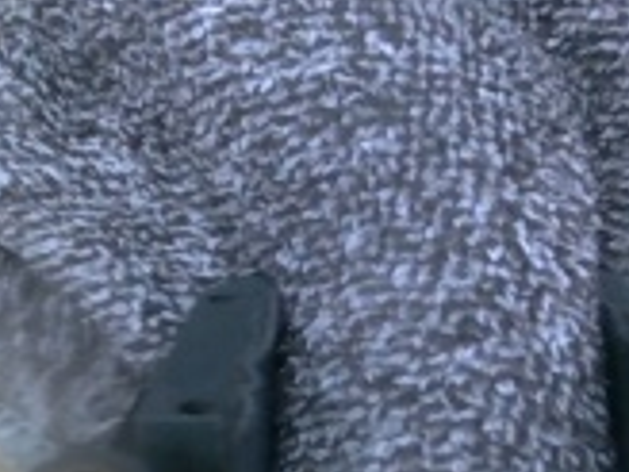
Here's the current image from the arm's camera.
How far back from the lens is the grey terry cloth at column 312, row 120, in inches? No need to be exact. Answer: Roughly 4 in.
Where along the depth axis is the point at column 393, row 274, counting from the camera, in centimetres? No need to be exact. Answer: Roughly 9 cm.
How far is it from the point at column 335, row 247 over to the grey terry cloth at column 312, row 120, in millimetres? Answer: Roughly 16 mm.
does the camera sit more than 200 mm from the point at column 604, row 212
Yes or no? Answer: No.
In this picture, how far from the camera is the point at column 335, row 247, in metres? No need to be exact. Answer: Roughly 0.09 m.
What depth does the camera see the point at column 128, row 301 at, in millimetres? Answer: Roughly 95 mm.
